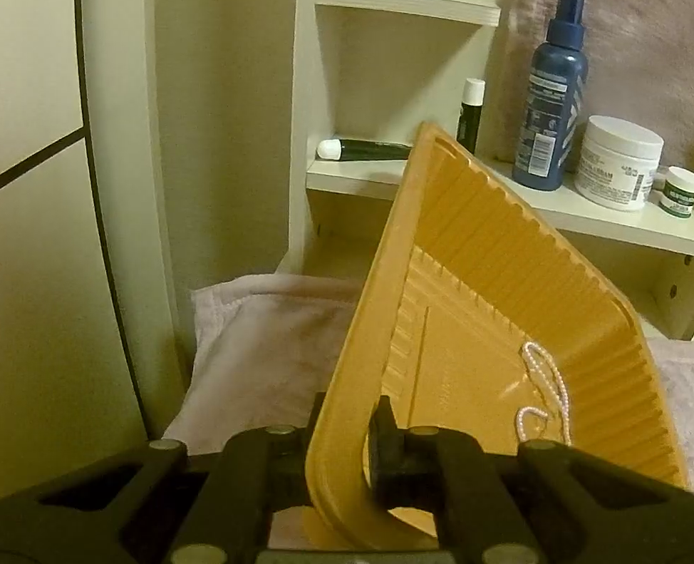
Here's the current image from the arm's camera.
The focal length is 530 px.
The estimated depth of point <618, 419> from the camera is 0.28 m.
The distance between the lens and point <79, 109> is 0.41 m.
The camera sees point <647, 112> at a depth of 0.36 m.
Between point <149, 345> and point <244, 450>, the one that lies farther from the camera is point <149, 345>.
The direct distance between point <647, 112> and point <675, 244> works out to 0.11 m.
From the look of it, point <2, 105> is 0.32 m from the camera.
Measured from the camera, point <675, 244> is 0.34 m away.
